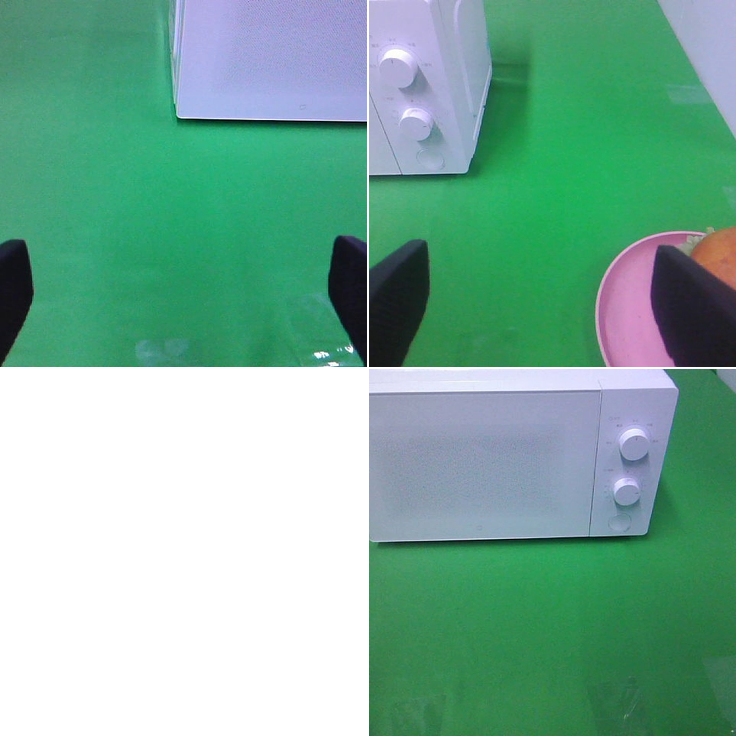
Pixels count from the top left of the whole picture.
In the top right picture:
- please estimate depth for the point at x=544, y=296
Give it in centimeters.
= 41.2
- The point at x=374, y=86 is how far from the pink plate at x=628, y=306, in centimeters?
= 36.2
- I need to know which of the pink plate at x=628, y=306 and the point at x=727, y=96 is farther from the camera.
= point at x=727, y=96
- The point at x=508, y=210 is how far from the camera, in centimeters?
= 49.1
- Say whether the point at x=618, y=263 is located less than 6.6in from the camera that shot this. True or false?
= False.
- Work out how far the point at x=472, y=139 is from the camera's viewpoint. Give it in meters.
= 0.534
